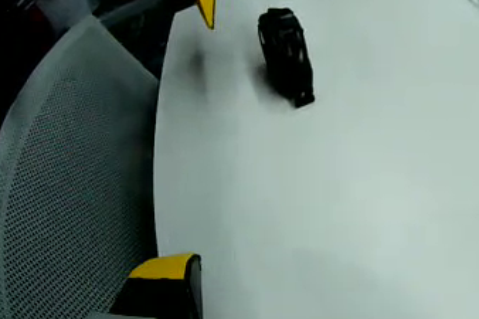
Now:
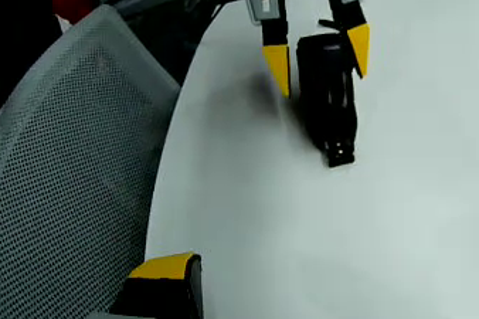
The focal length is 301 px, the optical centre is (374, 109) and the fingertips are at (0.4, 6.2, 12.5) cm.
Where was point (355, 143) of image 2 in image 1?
[313, 86]
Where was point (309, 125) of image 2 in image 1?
[275, 82]
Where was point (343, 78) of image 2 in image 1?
[298, 36]
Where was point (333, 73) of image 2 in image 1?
[289, 33]
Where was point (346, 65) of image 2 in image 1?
[299, 29]
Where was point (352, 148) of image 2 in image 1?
[311, 89]
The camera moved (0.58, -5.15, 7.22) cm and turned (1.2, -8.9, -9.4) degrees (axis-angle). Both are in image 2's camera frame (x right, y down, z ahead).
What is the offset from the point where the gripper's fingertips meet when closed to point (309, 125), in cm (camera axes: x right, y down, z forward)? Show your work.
Same point in image 1: (275, 82)
Lens distortion: small
Without the rotation = (275, 82) rotated by (-1.2, 8.9, 9.4) degrees = (330, 78)
Parallax in y = 78 − 125 = -47 px
Pixels from centre = 78 − 109 = -31 px
Depth = (focal length × move down − pixels from centre × move ahead) / parallax = (301 × (-5.15) − (-31) × 7.22) / (-47) = (-1550.15 − (-223.82)) / (-47) = -1326.33 / (-47) = 28.2 cm
Right of the camera = (x − centre x) × depth / focal length = (309 − 374) × 28.2 / 301 = -6.1 cm
Down from the camera = (y − centre y) × depth / focal length = (125 − 109) × 28.2 / 301 = 1.5 cm
Offset = (right, down, depth) − fingertips = (-6.1, 1.5, 28.2) − (0.4, 6.2, 12.5) = (-6.5, -4.7, 15.7) cm
Between the fingers? no
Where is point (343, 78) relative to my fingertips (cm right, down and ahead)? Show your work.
Same point in image 1: (298, 36)
Lens distortion: too large to triangulate
Depth by eye ≈ 24.6 cm
Right of the camera = (x − centre x) × depth / focal length = (343 − 374) × 24.6 / 301 = -2.5 cm
Down from the camera = (y − centre y) × depth / focal length = (78 − 109) × 24.6 / 301 = -2.5 cm
Offset = (right, down, depth) − fingertips = (-2.5, -2.5, 24.6) − (0.4, 6.2, 12.5) = (-2.9, -8.7, 12.1) cm
Between the fingers? no
